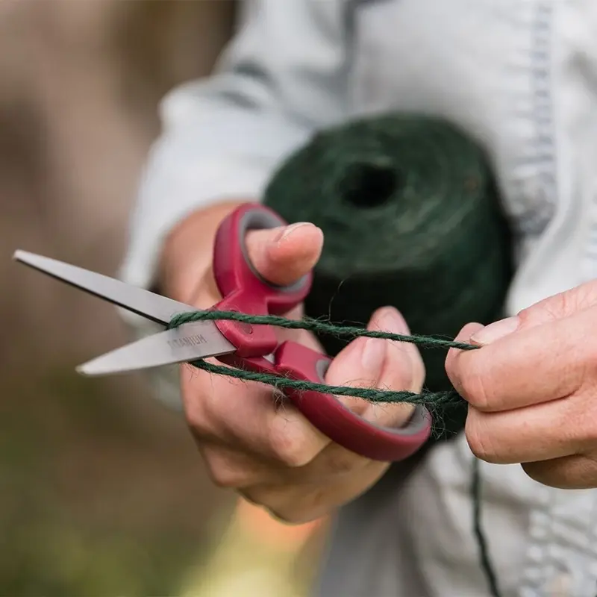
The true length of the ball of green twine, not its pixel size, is 13.6 centimetres.
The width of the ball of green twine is 9.5 centimetres.
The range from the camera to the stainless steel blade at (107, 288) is 31.3 centimetres.
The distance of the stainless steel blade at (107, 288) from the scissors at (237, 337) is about 4.5 centimetres.
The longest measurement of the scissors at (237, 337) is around 14.7 centimetres.
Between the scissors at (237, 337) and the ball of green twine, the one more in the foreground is the scissors.
